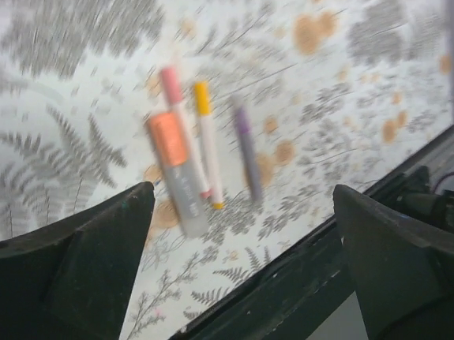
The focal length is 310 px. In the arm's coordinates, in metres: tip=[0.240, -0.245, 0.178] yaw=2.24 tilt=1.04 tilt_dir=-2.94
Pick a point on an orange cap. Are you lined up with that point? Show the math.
Orange cap: pixel (165, 126)
Where the gripper would land if it went straight down: (140, 173)
Offset right in the image ≈ 0.015 m
Offset up in the image ≈ 0.040 m
Image right, in the arm's axes = (cos(yaw), sin(yaw)) = (cos(2.24), sin(2.24)) = (-0.620, 0.784)
Image up, in the arm's axes = (-sin(yaw), cos(yaw)) = (-0.784, -0.620)
Move = offset right × image right + offset up × image up = 0.015 × (-0.620, 0.784) + 0.040 × (-0.784, -0.620) = (-0.041, -0.013) m
Goal = tip + move = (0.240, -0.245) + (-0.041, -0.013) = (0.199, -0.258) m
Length of the move = √((-0.041)² + (-0.013)²) = 0.043 m
Lined up (within 0.02 m)? 0.043 ≥ 0.02, so no
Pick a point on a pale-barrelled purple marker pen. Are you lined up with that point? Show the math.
Pale-barrelled purple marker pen: pixel (242, 125)
Where the gripper would land if it went straight down: (140, 173)
Offset right in the image ≈ 0.099 m
Offset up in the image ≈ 0.046 m
Image right, in the arm's axes = (cos(yaw), sin(yaw)) = (cos(2.24), sin(2.24)) = (-0.620, 0.784)
Image up, in the arm's axes = (-sin(yaw), cos(yaw)) = (-0.784, -0.620)
Move = offset right × image right + offset up × image up = 0.099 × (-0.620, 0.784) + 0.046 × (-0.784, -0.620) = (-0.097, 0.049) m
Goal = tip + move = (0.240, -0.245) + (-0.097, 0.049) = (0.143, -0.196) m
Length of the move = √((-0.097)² + 0.049²) = 0.109 m
Lined up (within 0.02 m)? 0.109 ≥ 0.02, so no
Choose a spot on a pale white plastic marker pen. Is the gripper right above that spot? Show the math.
Pale white plastic marker pen: pixel (201, 87)
Where the gripper would land if it went straight down: (140, 173)
Offset right in the image ≈ 0.051 m
Offset up in the image ≈ 0.079 m
Image right, in the arm's axes = (cos(yaw), sin(yaw)) = (cos(2.24), sin(2.24)) = (-0.620, 0.784)
Image up, in the arm's axes = (-sin(yaw), cos(yaw)) = (-0.784, -0.620)
Move = offset right × image right + offset up × image up = 0.051 × (-0.620, 0.784) + 0.079 × (-0.784, -0.620) = (-0.094, -0.009) m
Goal = tip + move = (0.240, -0.245) + (-0.094, -0.009) = (0.146, -0.254) m
Length of the move = √((-0.094)² + (-0.009)²) = 0.094 m
Lined up (within 0.02 m)? 0.094 ≥ 0.02, so no
